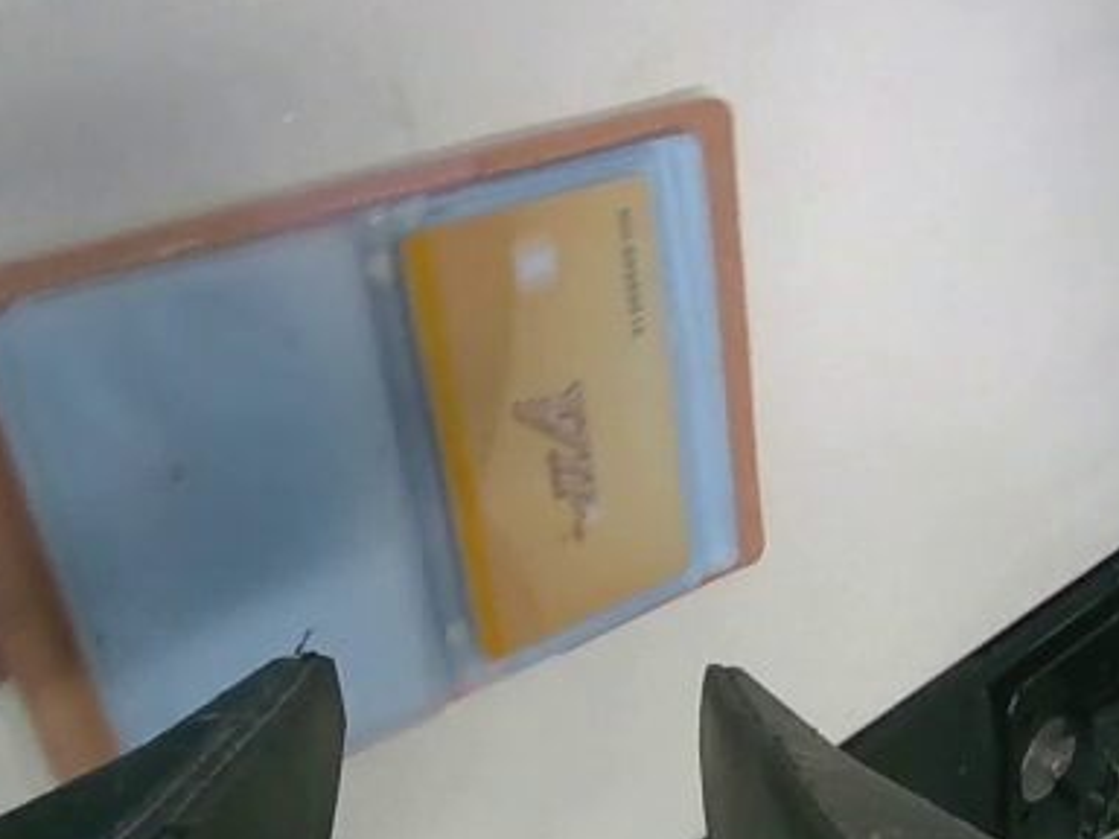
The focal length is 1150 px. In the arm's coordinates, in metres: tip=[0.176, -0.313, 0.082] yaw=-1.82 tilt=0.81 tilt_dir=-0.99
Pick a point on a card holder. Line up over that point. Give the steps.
Card holder: at (412, 423)
Where the gripper would land: (314, 548)
Gap right in the image: about 0.020 m
Gap up in the image: about 0.020 m
Image right, in the arm's axes = (cos(yaw), sin(yaw)) = (cos(-1.82), sin(-1.82)) = (-0.247, -0.969)
Image up, in the arm's axes = (-sin(yaw), cos(yaw)) = (0.969, -0.247)
Move = gap right * image right + gap up * image up = 0.020 * (-0.247, -0.969) + 0.020 * (0.969, -0.247) = (0.014, -0.024) m
Goal = tip + move = (0.176, -0.313) + (0.014, -0.024) = (0.190, -0.337) m
Distance to move = sqrt(0.014^2 + (-0.024)^2) = 0.028 m
Lined up before the move (within 0.02 m)? 0.028 >= 0.02, so no
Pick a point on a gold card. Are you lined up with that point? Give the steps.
Gold card: at (534, 301)
Where the gripper would land: (314, 548)
Gap right in the image: about 0.045 m
Gap up in the image: about 0.040 m
Image right, in the arm's axes = (cos(yaw), sin(yaw)) = (cos(-1.82), sin(-1.82)) = (-0.247, -0.969)
Image up, in the arm's axes = (-sin(yaw), cos(yaw)) = (0.969, -0.247)
Move = gap right * image right + gap up * image up = 0.045 * (-0.247, -0.969) + 0.040 * (0.969, -0.247) = (0.028, -0.053) m
Goal = tip + move = (0.176, -0.313) + (0.028, -0.053) = (0.204, -0.366) m
Distance to move = sqrt(0.028^2 + (-0.053)^2) = 0.060 m
Lined up (within 0.02 m)? 0.060 >= 0.02, so no
